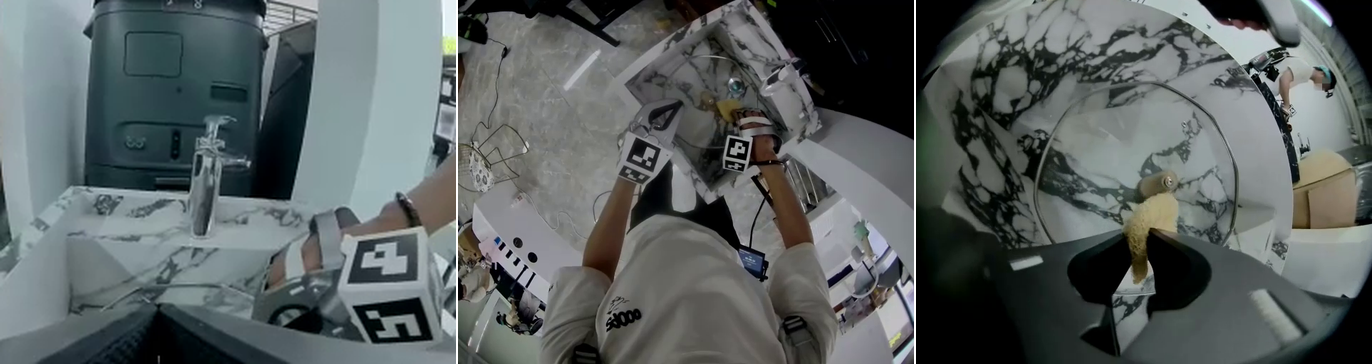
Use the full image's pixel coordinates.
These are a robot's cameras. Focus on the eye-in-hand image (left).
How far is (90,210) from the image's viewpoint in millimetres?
380

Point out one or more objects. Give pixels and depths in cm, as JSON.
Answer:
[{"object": "chrome faucet", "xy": [207, 173], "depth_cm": 35.8}]

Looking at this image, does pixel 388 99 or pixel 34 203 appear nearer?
pixel 388 99

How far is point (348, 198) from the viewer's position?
522 millimetres

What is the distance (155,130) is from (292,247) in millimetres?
546

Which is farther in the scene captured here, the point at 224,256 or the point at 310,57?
the point at 310,57

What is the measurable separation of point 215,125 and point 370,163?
344 millimetres

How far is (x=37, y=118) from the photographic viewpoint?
1.933 feet

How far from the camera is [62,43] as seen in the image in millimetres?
688

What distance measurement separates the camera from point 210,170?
14.00 inches

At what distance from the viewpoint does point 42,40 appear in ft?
1.816

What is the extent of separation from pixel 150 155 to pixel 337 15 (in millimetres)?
620

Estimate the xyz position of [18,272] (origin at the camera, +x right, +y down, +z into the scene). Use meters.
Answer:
(-0.191, 0.087, 0.174)

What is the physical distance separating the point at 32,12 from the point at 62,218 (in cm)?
62.8

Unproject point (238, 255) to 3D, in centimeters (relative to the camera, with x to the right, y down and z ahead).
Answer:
(1.8, 10.9, 37.1)

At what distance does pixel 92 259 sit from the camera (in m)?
0.323

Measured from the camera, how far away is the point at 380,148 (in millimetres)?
496

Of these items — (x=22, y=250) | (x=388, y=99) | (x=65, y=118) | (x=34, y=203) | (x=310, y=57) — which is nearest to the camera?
(x=22, y=250)
